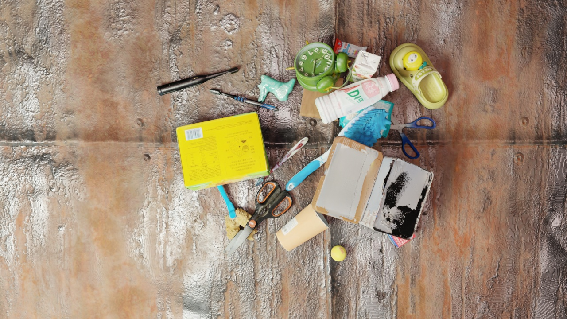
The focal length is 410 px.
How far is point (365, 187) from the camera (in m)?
0.892
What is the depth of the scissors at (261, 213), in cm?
103.0
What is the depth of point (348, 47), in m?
1.026
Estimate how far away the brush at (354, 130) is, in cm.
100.0
